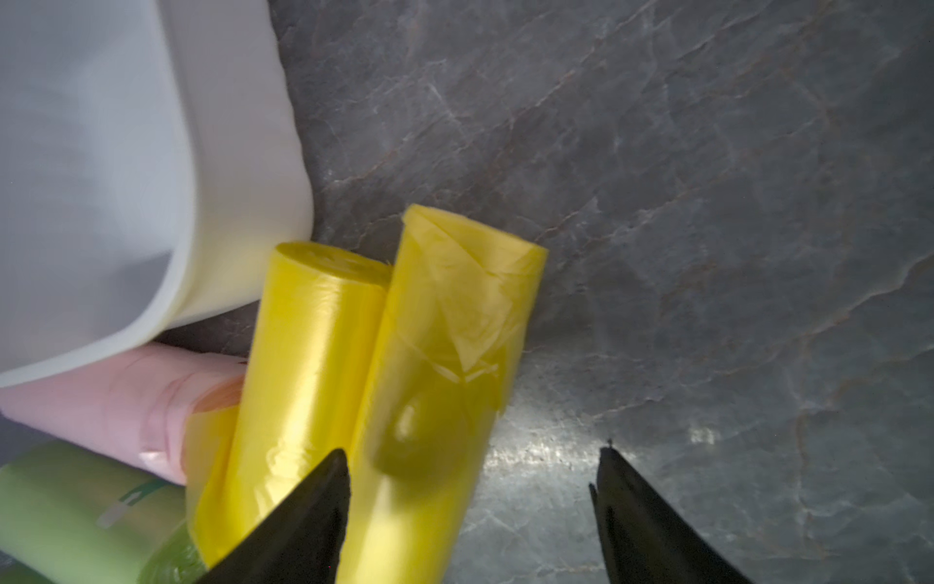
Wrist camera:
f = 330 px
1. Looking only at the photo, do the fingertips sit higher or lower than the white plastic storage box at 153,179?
Lower.
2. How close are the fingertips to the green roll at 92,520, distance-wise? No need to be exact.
206 millimeters.
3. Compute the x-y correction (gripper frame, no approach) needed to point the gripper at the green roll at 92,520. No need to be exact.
186 millimeters left / 81 millimeters down.
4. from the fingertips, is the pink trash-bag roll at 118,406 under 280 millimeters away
Yes.
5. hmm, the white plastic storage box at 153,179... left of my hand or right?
Left.
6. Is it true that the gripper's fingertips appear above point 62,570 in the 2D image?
Yes.
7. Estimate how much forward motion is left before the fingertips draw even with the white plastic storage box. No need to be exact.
116 millimeters.
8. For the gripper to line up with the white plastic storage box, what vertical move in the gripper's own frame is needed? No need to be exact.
57 millimeters up.
